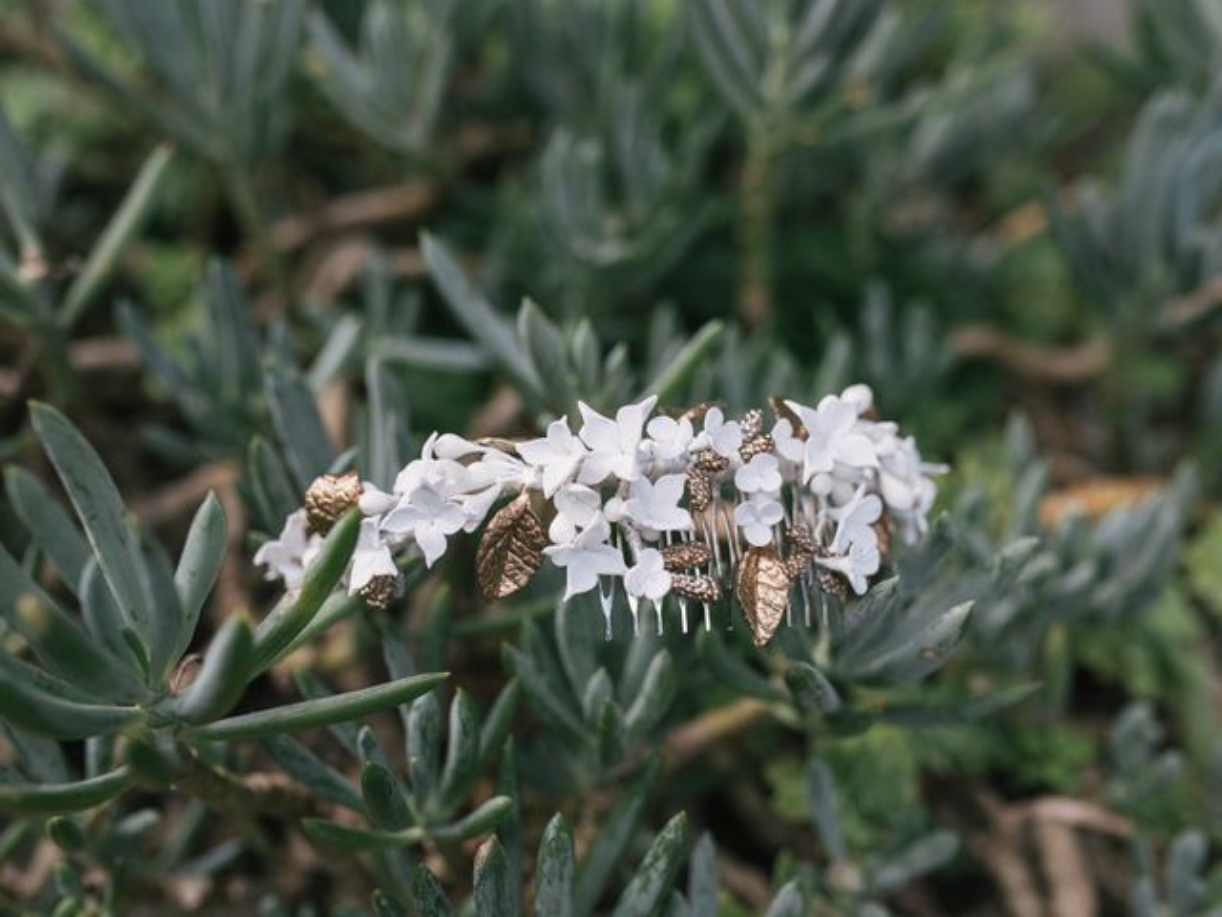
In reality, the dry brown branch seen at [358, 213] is 12mm wide.
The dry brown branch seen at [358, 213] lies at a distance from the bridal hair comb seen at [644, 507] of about 317mm.
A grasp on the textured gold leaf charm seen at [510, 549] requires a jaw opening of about 15mm.
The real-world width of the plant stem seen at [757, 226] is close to 12mm.
